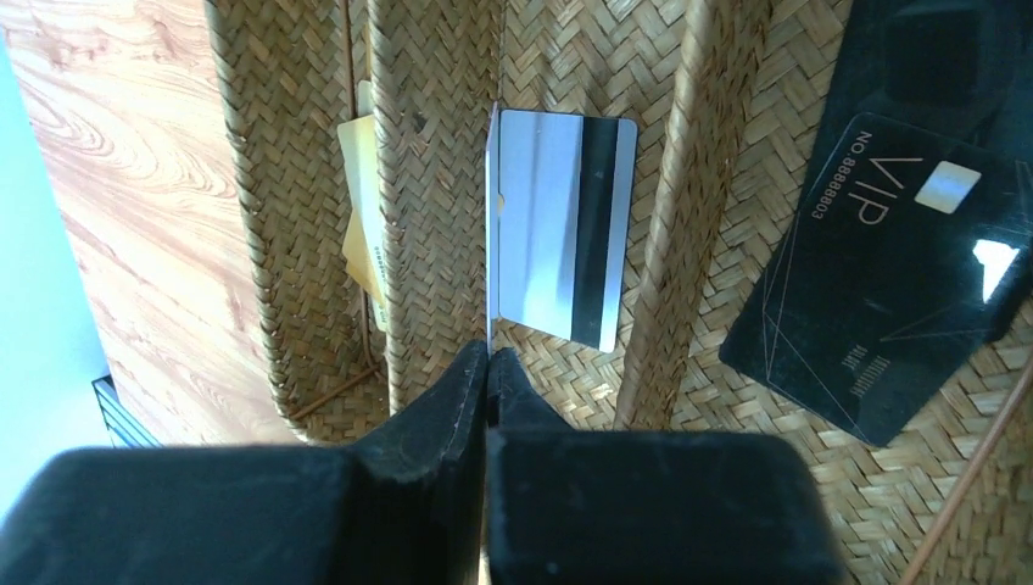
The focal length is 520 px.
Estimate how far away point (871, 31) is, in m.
0.127
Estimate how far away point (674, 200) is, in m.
0.112
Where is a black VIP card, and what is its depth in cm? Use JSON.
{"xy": [894, 277], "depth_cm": 14.0}
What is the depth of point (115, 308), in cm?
54.2
